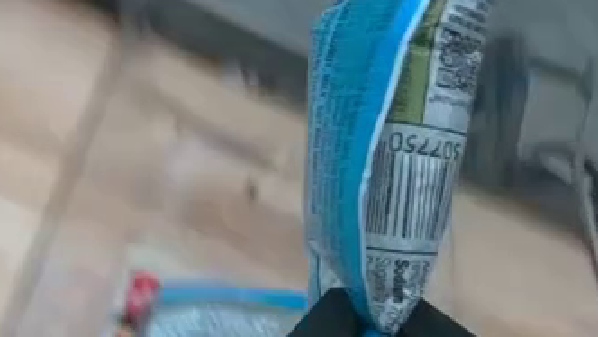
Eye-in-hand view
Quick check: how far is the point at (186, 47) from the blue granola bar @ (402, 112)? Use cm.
around 26.5 cm

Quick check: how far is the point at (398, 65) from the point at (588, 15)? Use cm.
around 228.1 cm

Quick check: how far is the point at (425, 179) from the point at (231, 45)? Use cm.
around 26.1 cm

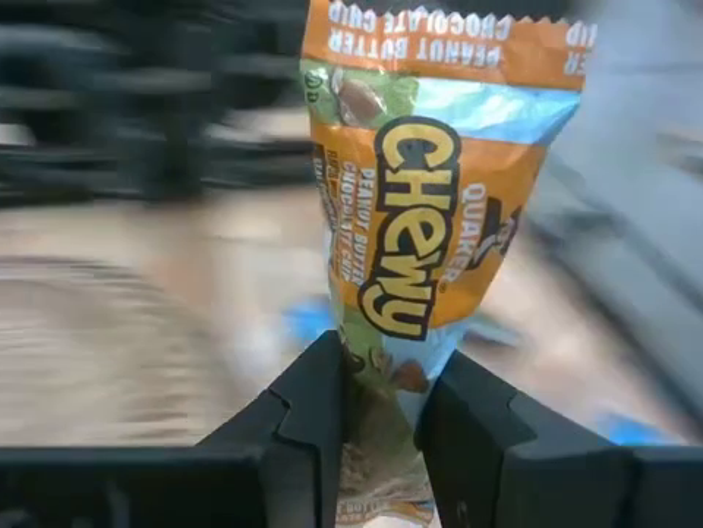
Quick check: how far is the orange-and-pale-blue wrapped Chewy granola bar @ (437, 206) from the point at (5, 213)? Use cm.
around 54.3 cm

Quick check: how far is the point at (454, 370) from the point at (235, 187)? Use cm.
around 49.8 cm

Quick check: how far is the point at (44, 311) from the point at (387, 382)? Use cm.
around 39.6 cm

